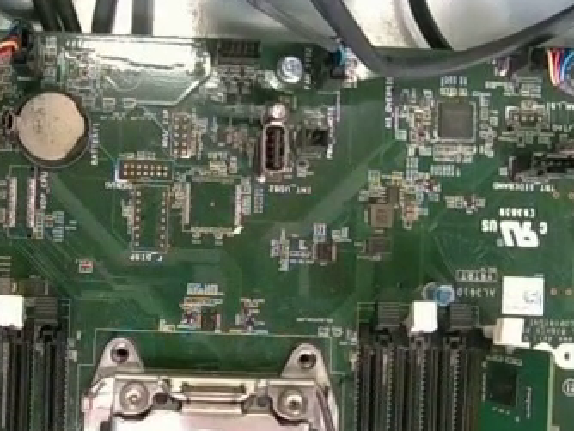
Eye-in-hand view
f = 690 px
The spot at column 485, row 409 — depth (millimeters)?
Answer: Its depth is about 201 mm.
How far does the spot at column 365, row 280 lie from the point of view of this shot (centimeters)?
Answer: It's 21.1 cm away.
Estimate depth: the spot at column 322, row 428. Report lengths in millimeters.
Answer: 202 mm or so.
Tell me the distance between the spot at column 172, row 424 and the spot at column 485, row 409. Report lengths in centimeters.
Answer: Around 9.0 cm, point to point.
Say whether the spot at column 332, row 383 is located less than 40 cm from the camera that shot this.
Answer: Yes
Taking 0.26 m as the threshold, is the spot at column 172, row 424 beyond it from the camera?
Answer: No
